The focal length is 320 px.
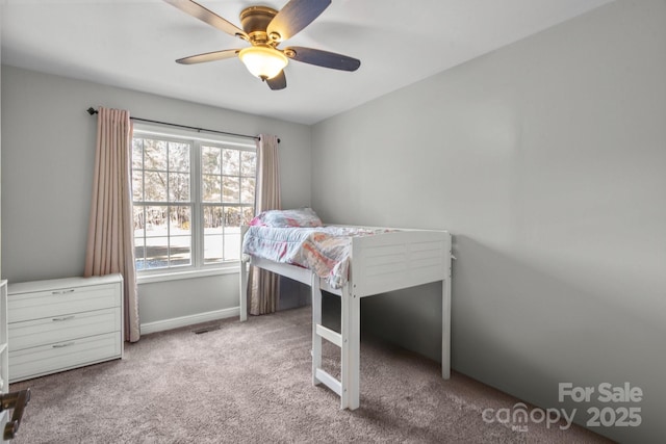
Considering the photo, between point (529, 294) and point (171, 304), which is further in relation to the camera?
point (171, 304)

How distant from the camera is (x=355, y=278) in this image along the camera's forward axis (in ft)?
6.43

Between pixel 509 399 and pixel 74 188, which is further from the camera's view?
pixel 74 188

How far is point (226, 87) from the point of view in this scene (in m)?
2.96

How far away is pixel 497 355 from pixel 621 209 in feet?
3.95

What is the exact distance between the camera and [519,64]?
2111 mm

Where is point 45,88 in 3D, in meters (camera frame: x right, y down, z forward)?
(-2.38, -1.10, 2.66)

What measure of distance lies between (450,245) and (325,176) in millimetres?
1962

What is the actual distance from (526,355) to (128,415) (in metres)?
2.53

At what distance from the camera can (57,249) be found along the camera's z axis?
8.99 feet

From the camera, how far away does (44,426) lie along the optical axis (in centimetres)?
183

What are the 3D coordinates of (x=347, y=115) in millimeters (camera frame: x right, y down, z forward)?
(157, -1184, 3588)

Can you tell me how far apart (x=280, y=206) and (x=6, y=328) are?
251cm

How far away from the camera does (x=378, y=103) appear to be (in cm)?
317

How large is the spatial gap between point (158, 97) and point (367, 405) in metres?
3.29

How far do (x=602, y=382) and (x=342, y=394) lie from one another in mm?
1477

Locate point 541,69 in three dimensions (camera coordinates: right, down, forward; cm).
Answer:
(130, -95, 201)

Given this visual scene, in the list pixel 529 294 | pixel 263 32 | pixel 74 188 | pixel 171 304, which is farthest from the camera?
pixel 171 304

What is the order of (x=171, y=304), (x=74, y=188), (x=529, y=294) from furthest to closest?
(x=171, y=304)
(x=74, y=188)
(x=529, y=294)

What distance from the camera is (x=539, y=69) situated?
202 centimetres

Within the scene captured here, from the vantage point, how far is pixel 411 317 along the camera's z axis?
113 inches

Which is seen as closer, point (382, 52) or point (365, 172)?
point (382, 52)

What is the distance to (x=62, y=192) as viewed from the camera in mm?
2754
